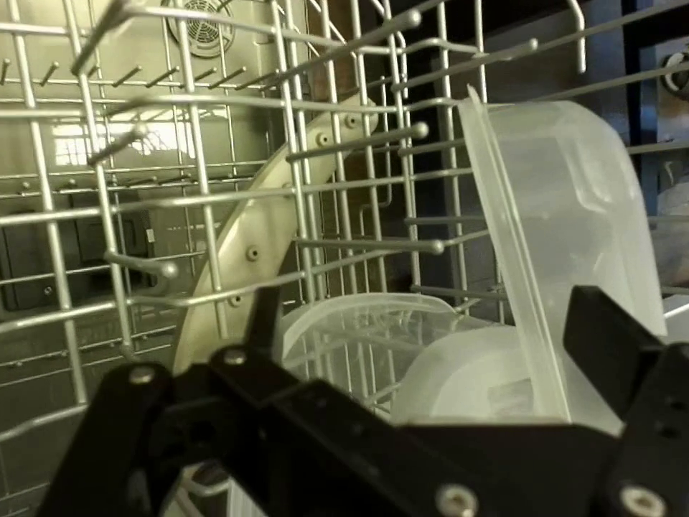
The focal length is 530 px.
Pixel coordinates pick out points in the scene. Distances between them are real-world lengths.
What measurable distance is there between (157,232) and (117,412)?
49.2 cm

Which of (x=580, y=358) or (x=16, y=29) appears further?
(x=16, y=29)

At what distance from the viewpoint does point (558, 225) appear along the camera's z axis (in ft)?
0.680

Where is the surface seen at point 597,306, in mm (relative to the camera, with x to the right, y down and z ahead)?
(69, 13, 146)

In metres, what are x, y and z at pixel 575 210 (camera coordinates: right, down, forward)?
(0.089, -0.019, 0.207)

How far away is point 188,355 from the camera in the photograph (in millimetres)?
278

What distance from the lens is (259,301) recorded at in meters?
0.146

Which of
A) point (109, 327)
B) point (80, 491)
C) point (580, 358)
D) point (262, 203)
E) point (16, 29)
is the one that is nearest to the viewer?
point (80, 491)

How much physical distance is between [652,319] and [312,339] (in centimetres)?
13.7

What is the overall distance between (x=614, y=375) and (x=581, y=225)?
0.085 m

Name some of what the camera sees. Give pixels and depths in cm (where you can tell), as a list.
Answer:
- large translucent bowl [563, 194]: 20.9 cm
- rack wires [198, 144]
- clear container [362, 317]

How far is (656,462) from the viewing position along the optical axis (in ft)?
0.252

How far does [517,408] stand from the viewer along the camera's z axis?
0.216 meters

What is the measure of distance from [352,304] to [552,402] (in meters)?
0.091

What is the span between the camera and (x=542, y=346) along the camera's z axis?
8.22 inches

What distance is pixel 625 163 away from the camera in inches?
8.41

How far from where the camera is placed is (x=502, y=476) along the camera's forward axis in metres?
0.084

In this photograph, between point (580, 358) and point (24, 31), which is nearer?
point (580, 358)
